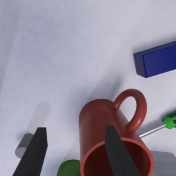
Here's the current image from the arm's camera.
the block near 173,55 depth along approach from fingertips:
7.3 centimetres
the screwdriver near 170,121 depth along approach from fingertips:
8.2 centimetres
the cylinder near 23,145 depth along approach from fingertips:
7.2 centimetres
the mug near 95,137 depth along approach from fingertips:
1.7 centimetres
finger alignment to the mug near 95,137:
1.8 centimetres right, then 1.6 centimetres down
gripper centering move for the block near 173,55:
11.8 centimetres right, then 5.5 centimetres up
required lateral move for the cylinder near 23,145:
left
